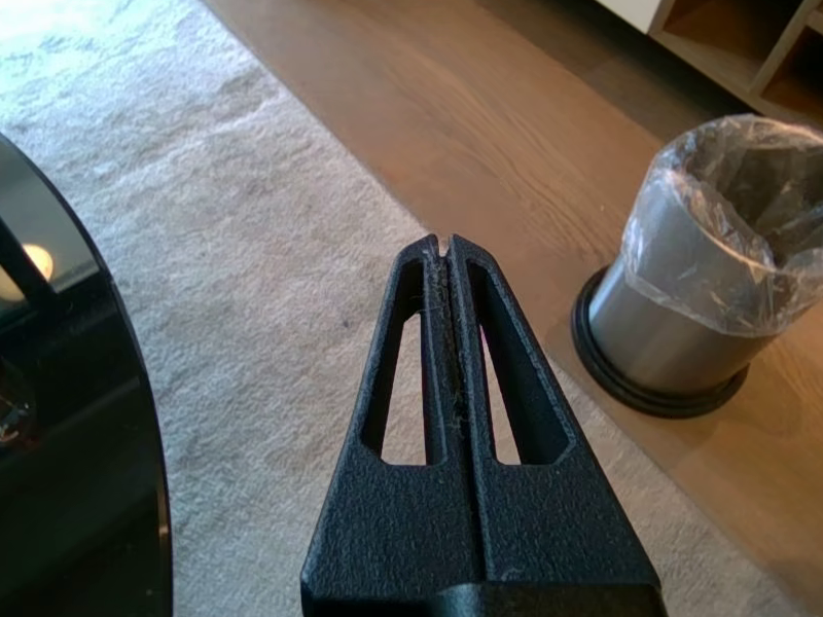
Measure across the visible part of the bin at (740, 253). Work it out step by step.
True span ≈ 20.7 cm
Opposite edges: (675, 139), (784, 330)
Span in pixels = √((784 − 675)² + (330 − 139)²) = 220 px
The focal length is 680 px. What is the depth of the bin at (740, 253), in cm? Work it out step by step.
Depth = focal length × true span / span in pixels = 680 × 20.7 / 220 = 64.0 cm
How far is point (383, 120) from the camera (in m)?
1.106
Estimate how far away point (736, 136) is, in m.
0.677
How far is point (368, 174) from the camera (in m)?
1.037
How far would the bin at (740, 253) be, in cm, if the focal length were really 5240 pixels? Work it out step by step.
Depth = focal length × true span / span in pixels = 5240 × 20.7 / 220 = 493.0 cm
